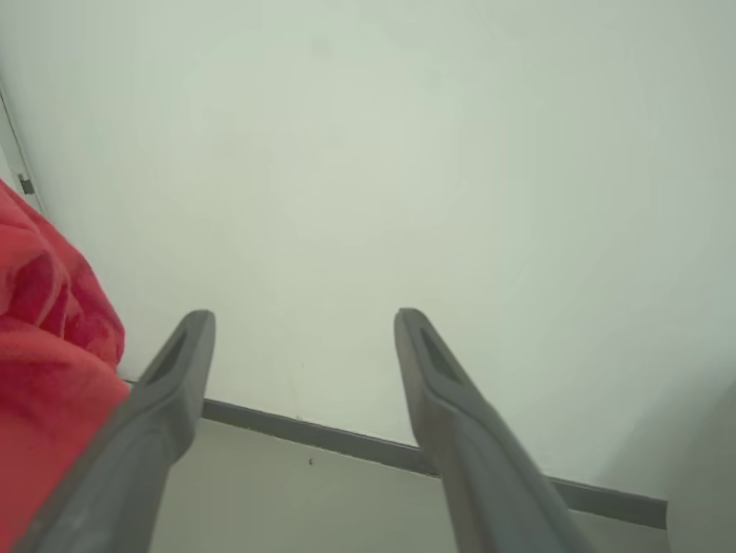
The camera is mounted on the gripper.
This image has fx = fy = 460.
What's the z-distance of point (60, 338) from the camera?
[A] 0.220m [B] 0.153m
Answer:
B
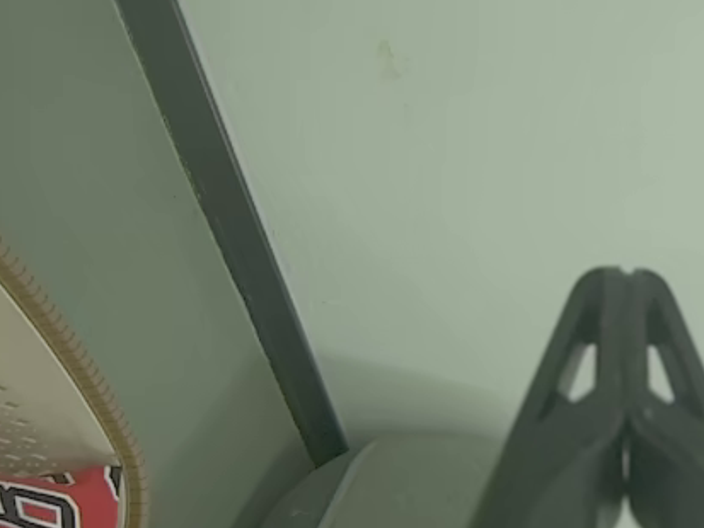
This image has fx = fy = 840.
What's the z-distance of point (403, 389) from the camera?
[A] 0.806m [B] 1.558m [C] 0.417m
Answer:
A
